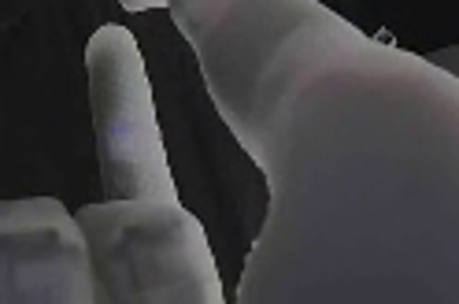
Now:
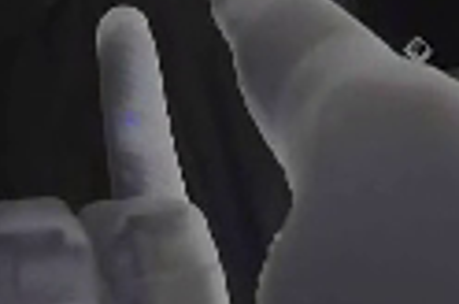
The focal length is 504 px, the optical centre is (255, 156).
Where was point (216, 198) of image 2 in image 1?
[194, 203]
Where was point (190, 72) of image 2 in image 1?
[160, 80]
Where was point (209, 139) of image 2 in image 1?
[183, 145]
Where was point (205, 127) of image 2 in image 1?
[178, 134]
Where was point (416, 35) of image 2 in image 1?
[380, 24]
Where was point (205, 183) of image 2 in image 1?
[182, 189]
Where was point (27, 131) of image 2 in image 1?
[1, 152]
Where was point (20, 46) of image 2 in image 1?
out of view
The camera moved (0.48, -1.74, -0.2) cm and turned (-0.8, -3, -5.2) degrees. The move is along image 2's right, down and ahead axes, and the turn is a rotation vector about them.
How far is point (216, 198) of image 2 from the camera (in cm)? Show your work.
In image 1: (194, 203)
Lens distortion: too large to triangulate
Estimated depth ≈ 116.8 cm
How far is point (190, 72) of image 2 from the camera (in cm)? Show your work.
In image 1: (160, 80)
Lens distortion: too large to triangulate
Estimated depth ≈ 111.4 cm
